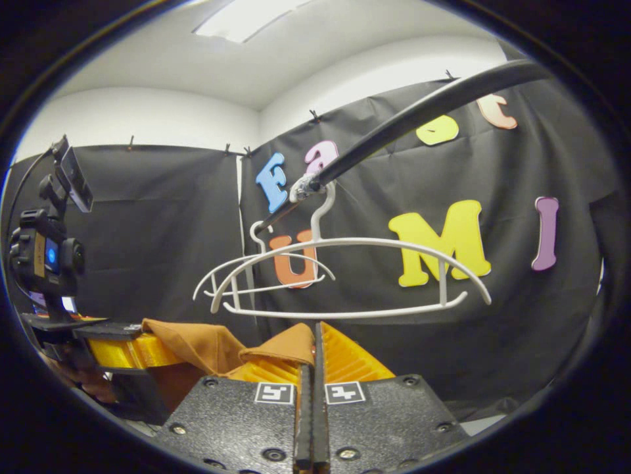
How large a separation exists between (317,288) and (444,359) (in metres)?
0.676

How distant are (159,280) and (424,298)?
4.431 ft

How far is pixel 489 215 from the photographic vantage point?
0.557m

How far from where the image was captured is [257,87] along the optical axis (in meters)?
1.675

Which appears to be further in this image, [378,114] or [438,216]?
[378,114]

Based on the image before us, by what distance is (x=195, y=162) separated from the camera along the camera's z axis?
1.113m

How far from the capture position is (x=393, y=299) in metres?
0.742

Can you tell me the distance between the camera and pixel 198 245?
104.5 centimetres

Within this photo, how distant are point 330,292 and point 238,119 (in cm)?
207.6

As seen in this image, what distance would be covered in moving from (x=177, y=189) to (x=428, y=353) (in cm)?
159.9

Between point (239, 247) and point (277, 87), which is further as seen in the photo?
point (277, 87)

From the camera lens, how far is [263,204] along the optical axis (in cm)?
115.7

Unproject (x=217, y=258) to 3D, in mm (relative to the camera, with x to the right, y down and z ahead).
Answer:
(-554, 135, 1099)

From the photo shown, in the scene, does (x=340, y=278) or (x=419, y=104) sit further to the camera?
(x=340, y=278)

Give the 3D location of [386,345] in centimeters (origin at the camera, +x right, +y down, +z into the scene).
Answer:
(29.6, 50.0, 72.4)

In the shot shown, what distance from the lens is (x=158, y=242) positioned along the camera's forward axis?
0.996m

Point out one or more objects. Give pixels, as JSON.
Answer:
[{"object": "black mount", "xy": [45, 253]}]

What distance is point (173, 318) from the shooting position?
0.948m
